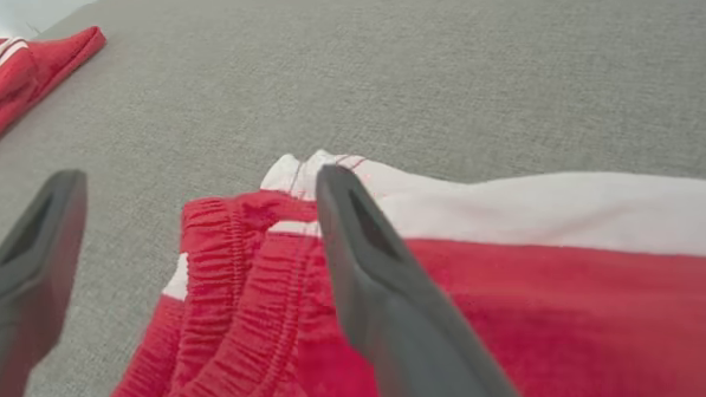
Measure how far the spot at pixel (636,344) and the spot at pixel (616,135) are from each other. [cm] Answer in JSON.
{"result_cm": 11.1}

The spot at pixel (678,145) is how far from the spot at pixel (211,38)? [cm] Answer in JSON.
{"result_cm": 25.8}

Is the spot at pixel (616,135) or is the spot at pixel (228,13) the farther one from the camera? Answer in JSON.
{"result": "spot at pixel (228,13)"}

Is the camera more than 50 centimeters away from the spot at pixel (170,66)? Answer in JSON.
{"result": false}

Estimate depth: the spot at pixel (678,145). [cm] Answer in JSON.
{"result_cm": 21.7}

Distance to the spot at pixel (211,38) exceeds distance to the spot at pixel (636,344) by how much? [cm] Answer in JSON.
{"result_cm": 22.8}

